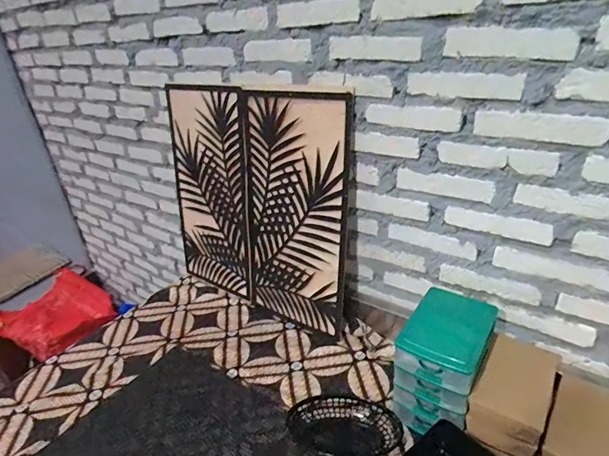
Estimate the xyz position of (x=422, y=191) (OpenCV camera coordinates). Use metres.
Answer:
(0.237, -0.073, 0.791)

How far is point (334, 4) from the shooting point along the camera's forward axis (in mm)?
725

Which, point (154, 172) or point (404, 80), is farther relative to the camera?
point (154, 172)

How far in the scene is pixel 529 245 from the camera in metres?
0.709

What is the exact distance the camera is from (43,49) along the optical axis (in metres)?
1.427

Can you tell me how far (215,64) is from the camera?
0.976 meters

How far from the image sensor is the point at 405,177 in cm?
79.6

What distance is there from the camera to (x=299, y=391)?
2.796 feet

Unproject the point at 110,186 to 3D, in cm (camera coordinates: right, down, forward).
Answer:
(-76.3, -16.1, 154.2)

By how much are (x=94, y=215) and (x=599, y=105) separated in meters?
1.766

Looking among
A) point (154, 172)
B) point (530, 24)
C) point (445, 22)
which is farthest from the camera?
point (154, 172)

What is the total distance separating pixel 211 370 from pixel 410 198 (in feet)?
1.984

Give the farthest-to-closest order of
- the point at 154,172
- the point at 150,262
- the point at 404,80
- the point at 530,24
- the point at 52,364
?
the point at 150,262 → the point at 154,172 → the point at 52,364 → the point at 404,80 → the point at 530,24

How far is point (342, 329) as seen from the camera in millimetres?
980

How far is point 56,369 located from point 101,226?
0.902 metres

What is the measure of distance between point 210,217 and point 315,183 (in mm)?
395

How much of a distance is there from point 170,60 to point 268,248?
1.863 feet

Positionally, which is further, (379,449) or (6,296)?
(6,296)

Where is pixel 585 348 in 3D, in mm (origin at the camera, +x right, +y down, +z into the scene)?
(520, 223, 727)

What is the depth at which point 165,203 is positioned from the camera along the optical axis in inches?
53.64

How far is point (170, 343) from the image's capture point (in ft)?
3.290

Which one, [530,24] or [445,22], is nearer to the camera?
[530,24]

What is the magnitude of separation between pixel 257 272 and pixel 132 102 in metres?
0.654
